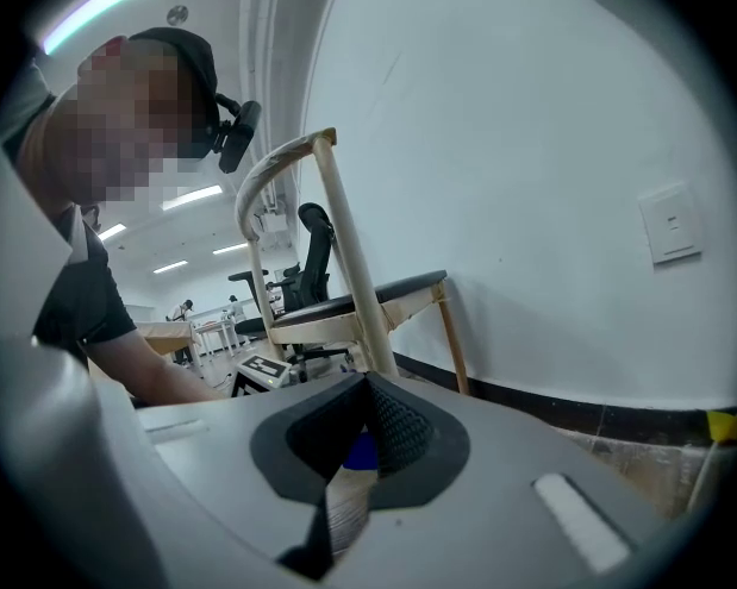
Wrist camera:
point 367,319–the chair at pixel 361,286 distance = 0.04 m
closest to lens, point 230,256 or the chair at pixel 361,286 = the chair at pixel 361,286
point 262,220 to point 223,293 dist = 2.20 m
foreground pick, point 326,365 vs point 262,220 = point 326,365
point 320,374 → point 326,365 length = 0.12 m
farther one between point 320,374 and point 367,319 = point 320,374
